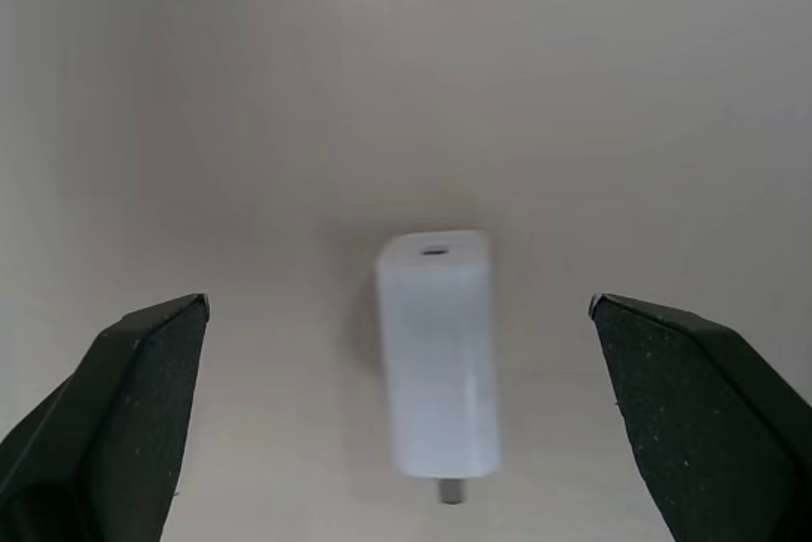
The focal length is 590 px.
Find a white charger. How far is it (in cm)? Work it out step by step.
Location: (436, 352)
Edges: (383, 370), (493, 365)
Span in pixels = sqrt((493 - 383)^2 + (370 - 365)^2) = 110 px
Real span: about 2.2 cm
Depth = focal length * real span / span in pixels = 590 * 2.2 / 110 = 11.8 cm
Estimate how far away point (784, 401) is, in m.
0.066
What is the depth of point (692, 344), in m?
0.075
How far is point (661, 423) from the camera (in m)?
0.083
